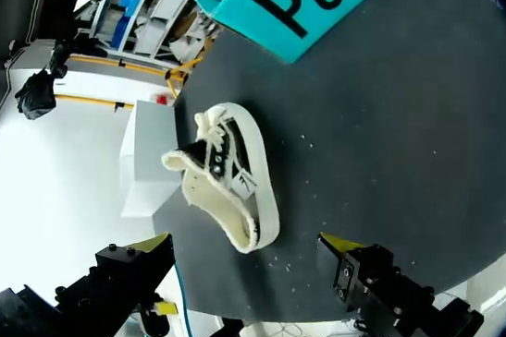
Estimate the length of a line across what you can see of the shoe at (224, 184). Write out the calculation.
Physical size ≈ 13.8 cm
Opposite edges: (192, 205), (266, 157)
Size in the image = √((266 - 192)² + (205 - 157)²) = 88 px
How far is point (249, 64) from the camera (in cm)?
35.3
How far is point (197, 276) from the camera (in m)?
0.461
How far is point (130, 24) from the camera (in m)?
1.360
